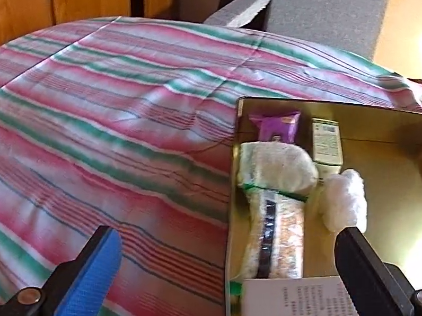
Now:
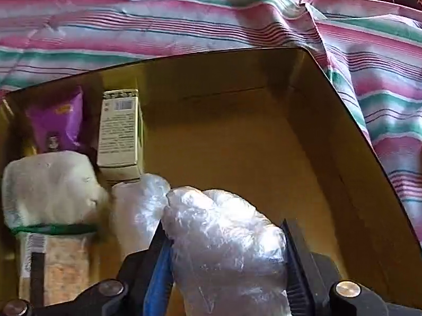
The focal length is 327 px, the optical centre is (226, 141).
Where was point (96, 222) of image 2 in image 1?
[308, 195]
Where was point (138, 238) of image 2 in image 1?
[352, 201]
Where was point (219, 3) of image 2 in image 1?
[374, 84]
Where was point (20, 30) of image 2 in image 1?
[218, 64]
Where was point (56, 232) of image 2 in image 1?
[281, 194]
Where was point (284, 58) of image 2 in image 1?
out of view
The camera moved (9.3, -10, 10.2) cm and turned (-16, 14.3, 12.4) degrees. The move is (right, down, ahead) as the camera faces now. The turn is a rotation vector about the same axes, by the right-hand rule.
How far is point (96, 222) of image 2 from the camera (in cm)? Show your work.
In image 1: (308, 195)
Lens distortion: too large to triangulate
Depth ≈ 20.9 cm
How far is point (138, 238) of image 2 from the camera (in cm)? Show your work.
In image 1: (352, 201)
Lens distortion: too large to triangulate
Depth ≈ 18.3 cm
